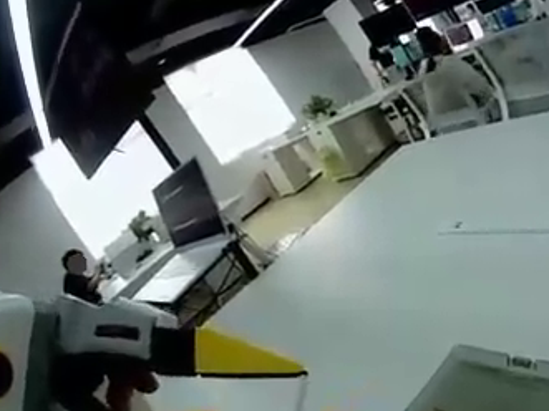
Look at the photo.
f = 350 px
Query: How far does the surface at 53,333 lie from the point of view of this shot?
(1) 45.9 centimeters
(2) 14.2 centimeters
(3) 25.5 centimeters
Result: 2
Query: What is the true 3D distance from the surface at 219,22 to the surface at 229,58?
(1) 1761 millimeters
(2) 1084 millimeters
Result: 2
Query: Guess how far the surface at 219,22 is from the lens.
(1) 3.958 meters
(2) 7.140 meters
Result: 1
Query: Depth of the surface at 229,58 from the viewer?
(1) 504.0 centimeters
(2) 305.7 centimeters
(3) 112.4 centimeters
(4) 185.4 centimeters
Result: 1
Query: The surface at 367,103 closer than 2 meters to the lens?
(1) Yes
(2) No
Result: 2
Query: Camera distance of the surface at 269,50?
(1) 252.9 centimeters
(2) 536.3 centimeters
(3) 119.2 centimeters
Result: 2
